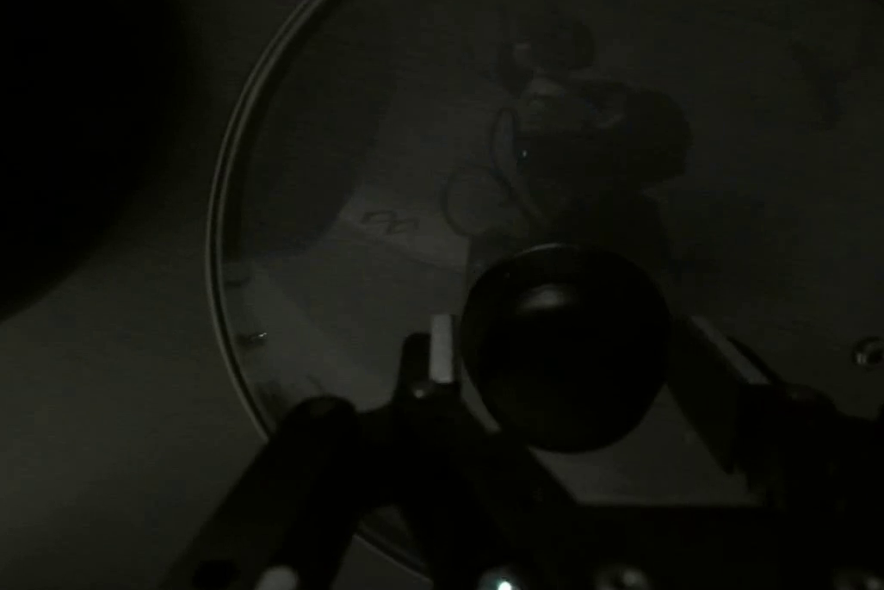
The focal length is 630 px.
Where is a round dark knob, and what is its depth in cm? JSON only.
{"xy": [564, 348], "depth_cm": 15.8}
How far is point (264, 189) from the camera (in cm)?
21.7
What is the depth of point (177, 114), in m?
0.217
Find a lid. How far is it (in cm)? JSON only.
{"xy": [765, 245], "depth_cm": 19.5}
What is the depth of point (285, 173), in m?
0.214
